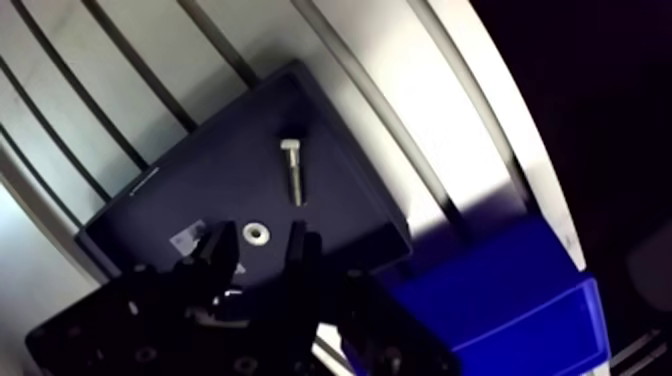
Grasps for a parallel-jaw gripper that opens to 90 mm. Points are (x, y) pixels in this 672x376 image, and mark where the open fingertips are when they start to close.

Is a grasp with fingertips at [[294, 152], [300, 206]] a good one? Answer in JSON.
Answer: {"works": false, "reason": "finger_hits_object"}

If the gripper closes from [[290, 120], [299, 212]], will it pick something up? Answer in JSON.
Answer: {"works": true}

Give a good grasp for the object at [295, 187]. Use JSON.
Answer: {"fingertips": [[269, 169], [323, 168]]}

